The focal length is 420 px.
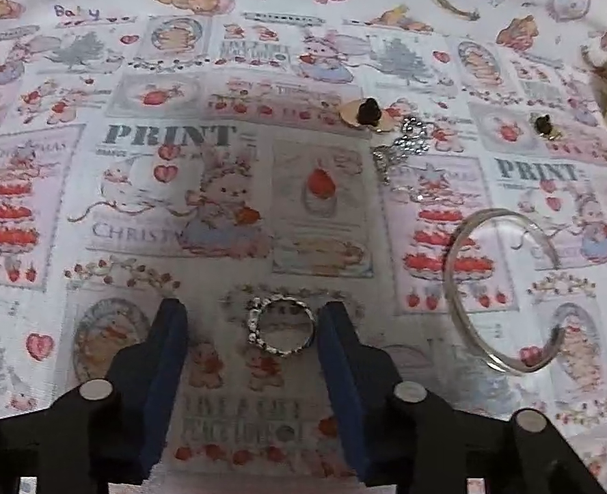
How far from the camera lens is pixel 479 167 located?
18.0 centimetres

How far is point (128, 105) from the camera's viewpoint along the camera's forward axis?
0.541 feet

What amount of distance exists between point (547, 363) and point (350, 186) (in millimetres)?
106

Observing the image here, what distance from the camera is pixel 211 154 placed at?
157 millimetres

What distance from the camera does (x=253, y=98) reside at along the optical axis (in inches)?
6.90

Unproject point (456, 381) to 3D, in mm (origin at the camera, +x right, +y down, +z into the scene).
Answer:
(53, 46, 132)

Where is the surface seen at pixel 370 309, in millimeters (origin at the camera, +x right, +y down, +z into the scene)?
(23, 21, 140)

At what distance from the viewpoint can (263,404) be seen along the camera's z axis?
0.119 metres

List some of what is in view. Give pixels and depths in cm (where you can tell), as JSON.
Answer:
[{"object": "dark stone", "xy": [368, 111], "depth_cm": 17.8}, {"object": "clear bangle", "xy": [502, 291]}, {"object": "jewelled silver ring", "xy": [280, 325]}, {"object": "small dark earring", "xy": [542, 124], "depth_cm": 19.9}]

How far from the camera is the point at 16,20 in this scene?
18.7 cm

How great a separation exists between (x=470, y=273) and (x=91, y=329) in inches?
5.38

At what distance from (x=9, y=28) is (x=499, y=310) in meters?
0.308

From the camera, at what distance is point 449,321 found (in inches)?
5.63

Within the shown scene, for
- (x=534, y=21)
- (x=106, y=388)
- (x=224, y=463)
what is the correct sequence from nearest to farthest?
(x=106, y=388) → (x=224, y=463) → (x=534, y=21)

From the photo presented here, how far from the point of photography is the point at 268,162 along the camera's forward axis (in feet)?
0.523

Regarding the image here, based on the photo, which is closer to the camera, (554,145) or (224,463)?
(224,463)
